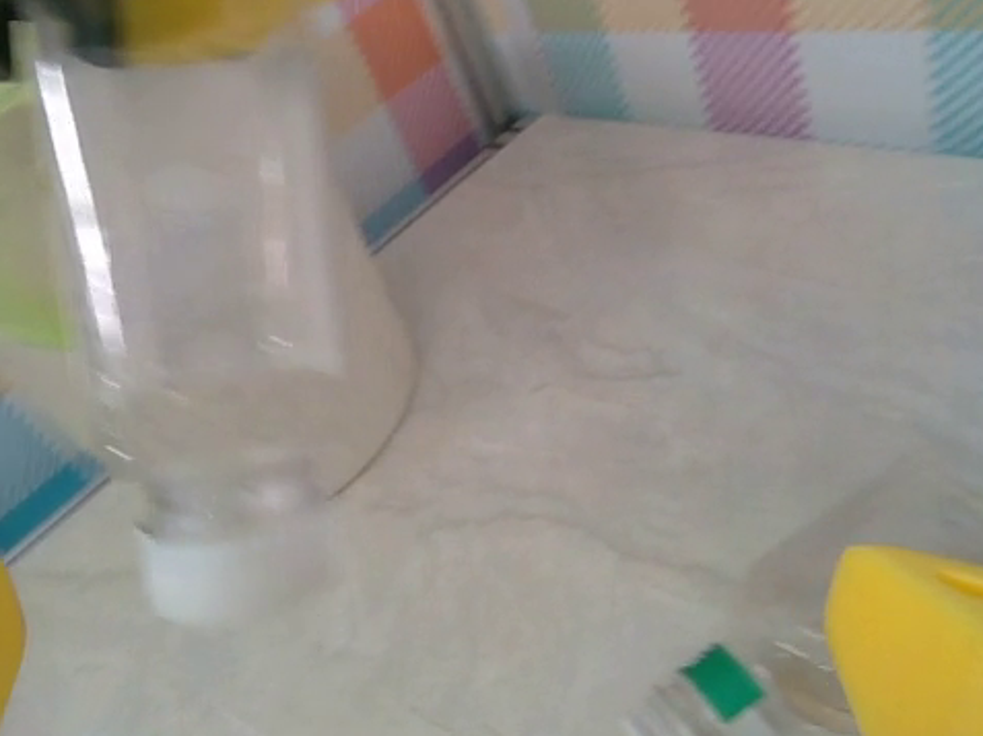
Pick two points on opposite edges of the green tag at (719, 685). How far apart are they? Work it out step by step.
True size ≈ 1.8 cm
Edge pixels: (705, 699), (741, 666)
Apparent size = sqrt((741 - 705)^2 + (699 - 666)^2) = 49 px
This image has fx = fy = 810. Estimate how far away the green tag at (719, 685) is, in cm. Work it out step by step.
Depth = focal length * true size / apparent size = 810 * 1.8 / 49 = 29.8 cm
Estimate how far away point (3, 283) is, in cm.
37.6
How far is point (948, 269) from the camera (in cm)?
45.1
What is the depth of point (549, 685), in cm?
36.4
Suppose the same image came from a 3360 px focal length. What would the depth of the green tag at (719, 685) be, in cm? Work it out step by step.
Depth = focal length * true size / apparent size = 3360 * 1.8 / 49 = 123.4 cm
